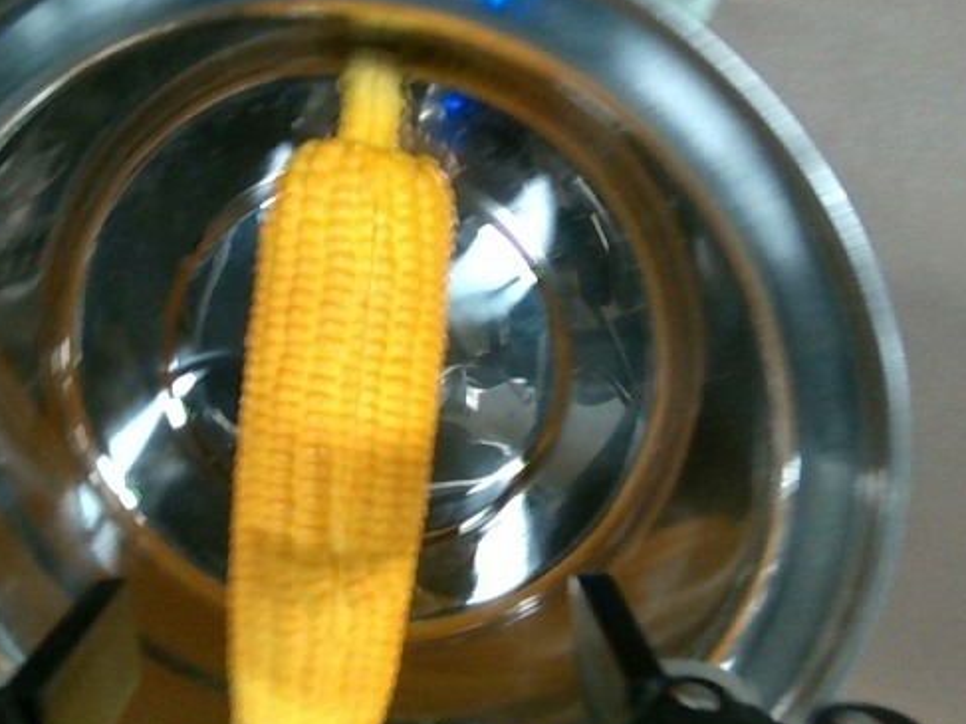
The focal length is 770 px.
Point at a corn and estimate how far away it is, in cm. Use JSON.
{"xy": [342, 445], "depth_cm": 18.5}
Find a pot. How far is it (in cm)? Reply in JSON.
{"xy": [849, 363], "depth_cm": 16.7}
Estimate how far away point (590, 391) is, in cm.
26.0
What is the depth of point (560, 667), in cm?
25.1
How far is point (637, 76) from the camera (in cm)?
16.2
